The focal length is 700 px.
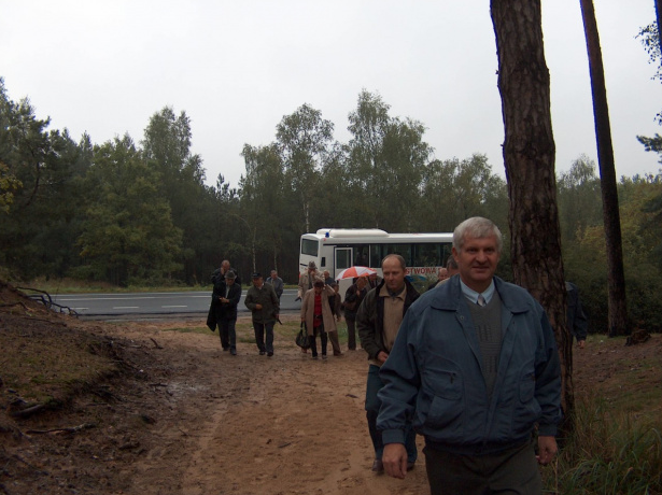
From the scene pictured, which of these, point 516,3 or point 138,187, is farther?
point 138,187

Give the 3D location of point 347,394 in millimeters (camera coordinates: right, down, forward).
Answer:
(238, 2162, 10312)

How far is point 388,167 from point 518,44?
4711 centimetres

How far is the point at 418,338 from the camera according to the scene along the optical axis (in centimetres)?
301

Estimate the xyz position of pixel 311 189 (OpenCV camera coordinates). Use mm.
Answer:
(-1475, -4383, 53345)

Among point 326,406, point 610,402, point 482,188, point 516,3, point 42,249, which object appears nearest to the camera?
point 516,3

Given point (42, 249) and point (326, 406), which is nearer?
point (326, 406)

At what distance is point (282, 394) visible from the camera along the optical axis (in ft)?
34.2

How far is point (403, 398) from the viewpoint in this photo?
306cm

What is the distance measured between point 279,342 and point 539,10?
12792 mm

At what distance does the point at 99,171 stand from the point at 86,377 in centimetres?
4928

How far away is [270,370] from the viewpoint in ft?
41.7

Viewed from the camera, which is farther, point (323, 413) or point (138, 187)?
point (138, 187)

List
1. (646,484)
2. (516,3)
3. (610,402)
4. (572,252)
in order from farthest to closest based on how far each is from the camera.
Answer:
(572,252) → (610,402) → (516,3) → (646,484)

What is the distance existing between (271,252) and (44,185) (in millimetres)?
20207

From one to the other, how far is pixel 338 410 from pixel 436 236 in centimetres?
2030

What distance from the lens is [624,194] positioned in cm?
7835

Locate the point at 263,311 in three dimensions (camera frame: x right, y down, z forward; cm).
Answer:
(-140, 132, 1446)

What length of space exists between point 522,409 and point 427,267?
25780mm

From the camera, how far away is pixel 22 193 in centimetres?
4448

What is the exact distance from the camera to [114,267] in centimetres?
5358

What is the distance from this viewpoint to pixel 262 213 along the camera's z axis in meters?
55.5

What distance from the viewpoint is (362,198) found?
52.7 meters
